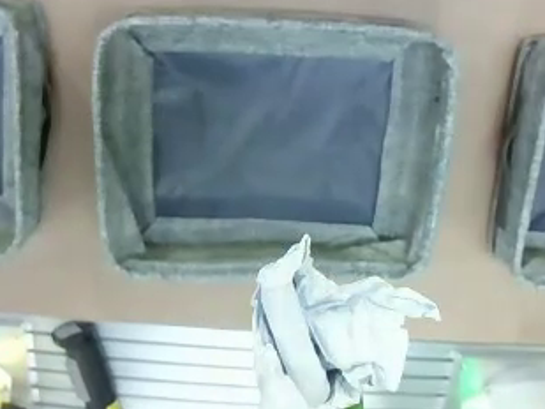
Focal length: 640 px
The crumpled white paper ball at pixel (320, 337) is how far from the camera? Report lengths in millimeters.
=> ~131mm
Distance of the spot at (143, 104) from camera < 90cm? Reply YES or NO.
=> YES
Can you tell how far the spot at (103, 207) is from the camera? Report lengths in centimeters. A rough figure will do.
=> ~51cm
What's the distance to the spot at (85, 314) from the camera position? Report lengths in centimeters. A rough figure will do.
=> ~64cm
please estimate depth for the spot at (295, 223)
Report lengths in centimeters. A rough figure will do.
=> ~61cm
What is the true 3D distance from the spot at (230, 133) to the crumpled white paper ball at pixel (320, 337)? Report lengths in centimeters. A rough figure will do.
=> ~46cm
